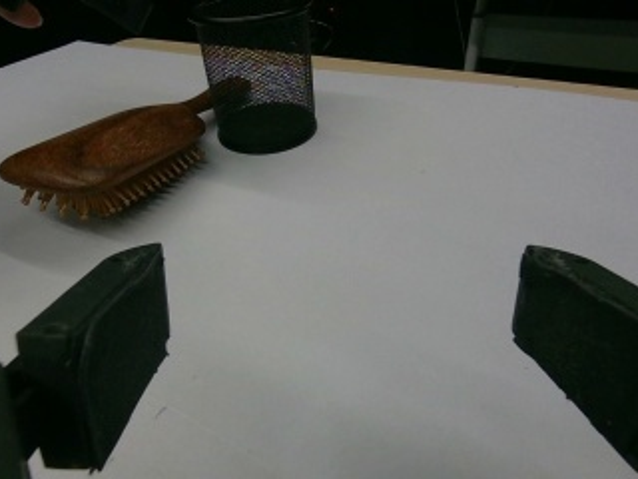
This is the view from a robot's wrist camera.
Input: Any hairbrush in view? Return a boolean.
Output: True
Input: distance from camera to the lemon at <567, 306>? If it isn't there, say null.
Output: null
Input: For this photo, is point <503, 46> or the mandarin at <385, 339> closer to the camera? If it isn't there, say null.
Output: null
